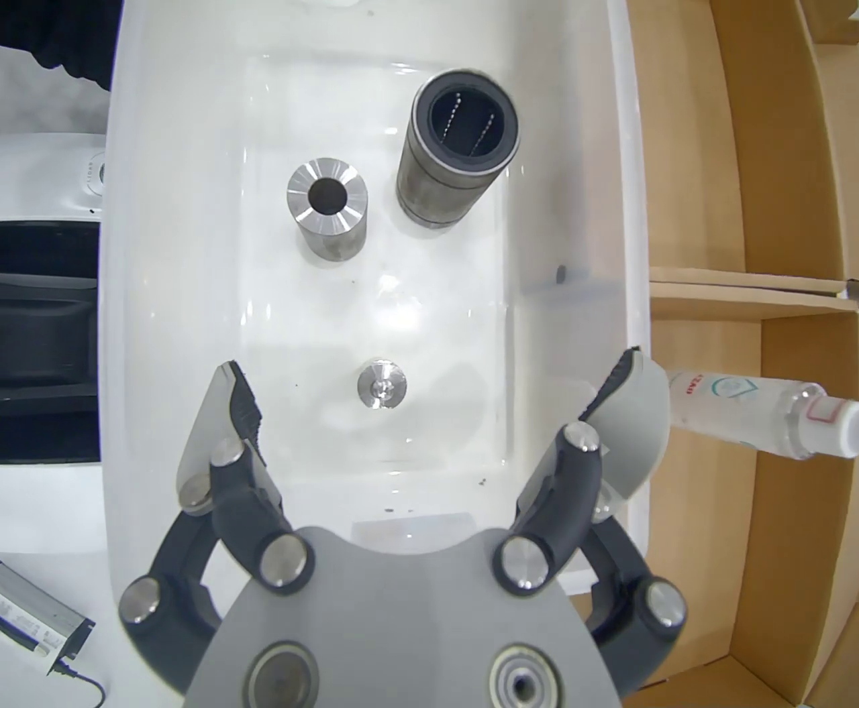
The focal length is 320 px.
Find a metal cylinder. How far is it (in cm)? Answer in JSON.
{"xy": [464, 124], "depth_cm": 15.7}
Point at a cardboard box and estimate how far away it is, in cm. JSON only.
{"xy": [755, 537], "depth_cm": 24.5}
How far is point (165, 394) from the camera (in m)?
0.129
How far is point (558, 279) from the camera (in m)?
0.170
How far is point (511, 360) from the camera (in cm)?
21.7
